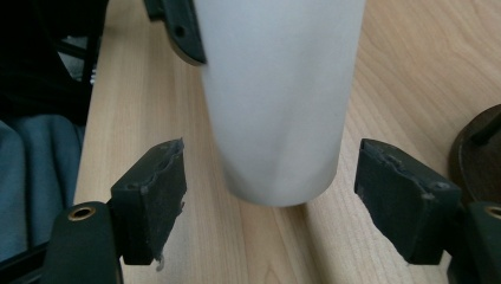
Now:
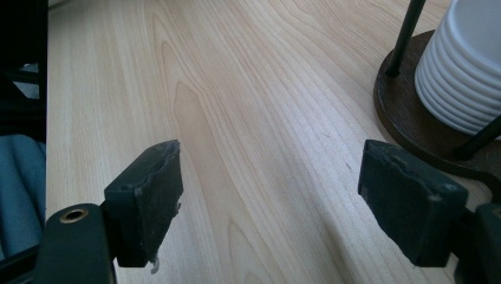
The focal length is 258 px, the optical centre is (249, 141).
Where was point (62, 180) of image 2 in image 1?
[94, 177]
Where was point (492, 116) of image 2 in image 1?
out of view
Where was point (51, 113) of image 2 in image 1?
[95, 102]
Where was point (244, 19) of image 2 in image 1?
hidden
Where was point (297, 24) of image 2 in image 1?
[367, 59]
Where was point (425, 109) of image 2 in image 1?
out of view
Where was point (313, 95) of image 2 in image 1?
hidden
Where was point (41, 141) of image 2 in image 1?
[78, 125]
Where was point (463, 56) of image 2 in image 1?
out of view
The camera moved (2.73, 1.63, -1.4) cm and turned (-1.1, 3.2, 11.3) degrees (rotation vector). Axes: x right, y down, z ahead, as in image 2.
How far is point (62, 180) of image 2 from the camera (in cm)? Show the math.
Match in image 1: (94, 177)
Lens distortion: small
Without the rotation = (94, 177) rotated by (1.1, -3.2, -11.3) degrees = (84, 205)
Shift in y = 205 - 180 = 25 px
Pixels from centre = 205 - 141 = 64 px
Depth = (focal length * move down - pixels from centre * move ahead) / shift = (258 * 1.63 - 64 * (-1.4)) / 25 = (420.54 - (-89.6)) / 25 = 510.14 / 25 = 20.4 cm
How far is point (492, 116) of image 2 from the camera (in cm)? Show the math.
Match in image 1: out of view, so can't triangulate
Depth by eye ≈ 12.4 cm
